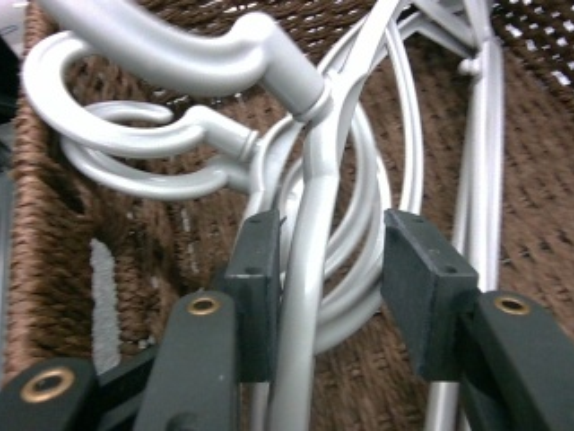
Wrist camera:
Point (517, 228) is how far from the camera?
Depth: 19.8 cm.
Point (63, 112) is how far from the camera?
Depth: 10.5 cm.
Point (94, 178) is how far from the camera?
Depth: 12.3 cm.
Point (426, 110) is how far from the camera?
Depth: 24.7 cm.
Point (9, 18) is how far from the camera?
Depth: 163.9 cm.
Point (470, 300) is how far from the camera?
Depth: 7.7 cm.
